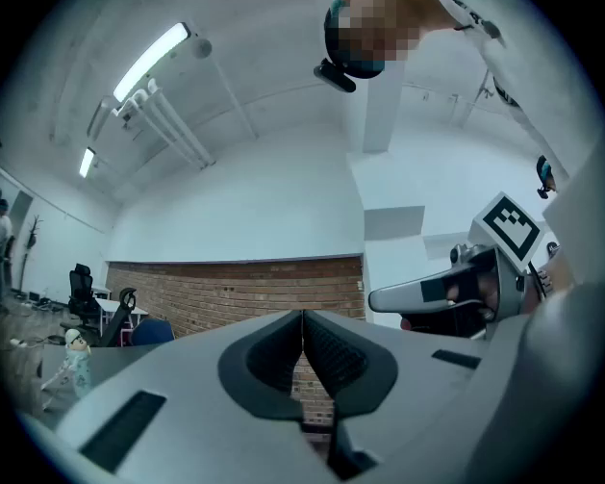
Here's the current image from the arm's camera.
Which of the two, point (344, 164) or point (390, 252), is further from the camera?
point (344, 164)
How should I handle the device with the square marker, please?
Hold it gently and keep the marker uncovered.
Which one's further back, the brick wall at (235, 289) or point (172, 206)?
point (172, 206)
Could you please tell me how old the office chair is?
I can't tell from the photo.
How far off is point (345, 260) from whoever took this picture? Give it in metres. Just the number.
1.18
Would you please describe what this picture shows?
A fisheye view past a gripper's jaws shows a white-walled room with a brick lower section, ceiling lights, an office chair, and a person at the upper right near another hand-held device with a black-and-white square marker.
Tell me if point (207, 184) is beyond 1 metre from the camera. (yes/no)
Yes
